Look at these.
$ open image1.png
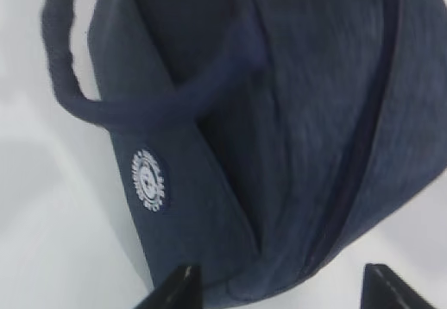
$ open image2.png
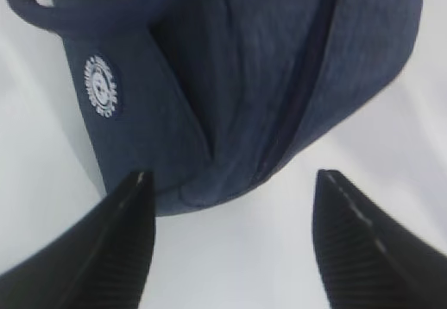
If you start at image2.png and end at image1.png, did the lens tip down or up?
up
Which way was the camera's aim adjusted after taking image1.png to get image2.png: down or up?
down
